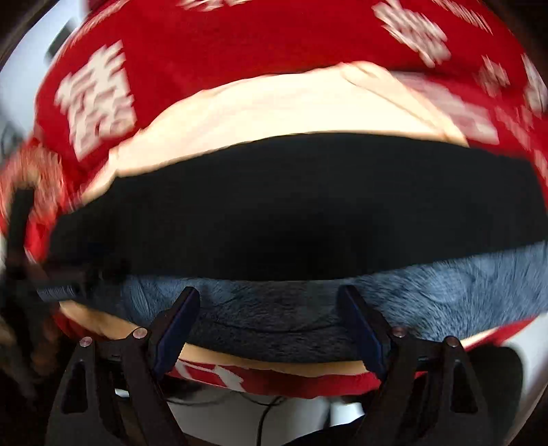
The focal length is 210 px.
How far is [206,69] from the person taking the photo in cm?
37.1

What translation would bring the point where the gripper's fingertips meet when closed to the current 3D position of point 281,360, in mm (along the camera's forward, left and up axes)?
(20, -10, -66)

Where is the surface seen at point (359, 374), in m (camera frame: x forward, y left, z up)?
(0.127, -0.072, -0.111)

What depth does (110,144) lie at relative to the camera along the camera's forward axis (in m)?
0.478

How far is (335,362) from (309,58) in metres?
0.533

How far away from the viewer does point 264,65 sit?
0.366 m

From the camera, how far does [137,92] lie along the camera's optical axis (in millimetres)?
392

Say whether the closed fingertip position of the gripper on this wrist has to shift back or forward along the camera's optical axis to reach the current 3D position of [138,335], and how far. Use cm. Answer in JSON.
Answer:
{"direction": "back", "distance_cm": 6.0}

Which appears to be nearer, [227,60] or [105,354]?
[105,354]

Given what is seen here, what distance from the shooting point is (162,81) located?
382 millimetres

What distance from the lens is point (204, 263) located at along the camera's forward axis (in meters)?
0.188

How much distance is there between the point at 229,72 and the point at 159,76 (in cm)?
19.0

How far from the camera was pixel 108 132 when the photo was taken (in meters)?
0.444

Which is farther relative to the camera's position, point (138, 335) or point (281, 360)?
point (281, 360)

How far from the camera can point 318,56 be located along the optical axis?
0.335m

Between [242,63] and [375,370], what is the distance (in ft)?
1.786

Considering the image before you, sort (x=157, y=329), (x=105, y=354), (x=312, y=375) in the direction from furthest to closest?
(x=312, y=375) → (x=157, y=329) → (x=105, y=354)

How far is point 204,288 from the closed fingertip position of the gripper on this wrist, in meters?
0.081

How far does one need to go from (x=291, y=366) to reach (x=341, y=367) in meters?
0.040

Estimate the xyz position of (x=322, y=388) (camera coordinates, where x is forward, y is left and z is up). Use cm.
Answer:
(13.2, -4.4, -12.4)

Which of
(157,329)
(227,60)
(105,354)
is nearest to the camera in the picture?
(105,354)

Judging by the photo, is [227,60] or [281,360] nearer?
[281,360]

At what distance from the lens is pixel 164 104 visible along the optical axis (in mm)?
431

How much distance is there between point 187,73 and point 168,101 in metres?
0.092

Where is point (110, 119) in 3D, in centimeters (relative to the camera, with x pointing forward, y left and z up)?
(42.0, 46.0, 33.2)

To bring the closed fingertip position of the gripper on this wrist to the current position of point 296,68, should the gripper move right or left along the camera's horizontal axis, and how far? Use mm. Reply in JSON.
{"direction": "right", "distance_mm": 63}

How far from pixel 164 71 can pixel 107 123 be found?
0.240m
